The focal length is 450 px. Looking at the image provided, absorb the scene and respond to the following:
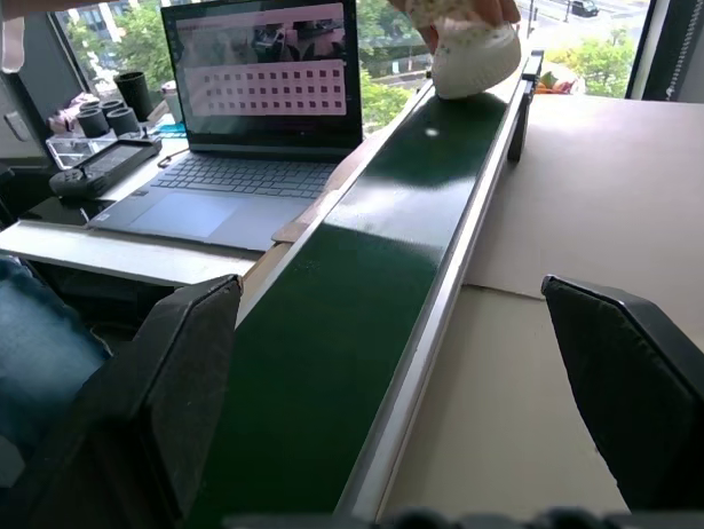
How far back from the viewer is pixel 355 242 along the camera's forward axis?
9.18 inches

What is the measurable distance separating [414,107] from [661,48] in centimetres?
60.2

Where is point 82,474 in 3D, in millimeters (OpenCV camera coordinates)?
(-34, 26, 56)

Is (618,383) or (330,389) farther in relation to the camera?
(330,389)

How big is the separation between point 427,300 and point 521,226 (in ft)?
0.58

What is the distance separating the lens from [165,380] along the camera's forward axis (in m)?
0.06

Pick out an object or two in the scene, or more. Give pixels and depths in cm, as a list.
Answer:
- open laptop (265, 124): 63.9 cm

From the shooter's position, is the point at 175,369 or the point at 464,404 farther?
the point at 464,404

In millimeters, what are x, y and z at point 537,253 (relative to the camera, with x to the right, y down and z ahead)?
(127, -7, 307)

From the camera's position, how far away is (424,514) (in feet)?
0.17

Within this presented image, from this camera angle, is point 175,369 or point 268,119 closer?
point 175,369

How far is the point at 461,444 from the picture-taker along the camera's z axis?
0.648 ft

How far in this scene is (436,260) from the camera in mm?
214

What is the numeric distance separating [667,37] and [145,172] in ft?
2.79

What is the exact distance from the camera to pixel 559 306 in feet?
0.32

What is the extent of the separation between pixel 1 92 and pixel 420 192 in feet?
3.28

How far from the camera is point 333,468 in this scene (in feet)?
0.45

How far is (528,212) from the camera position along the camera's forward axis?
353mm
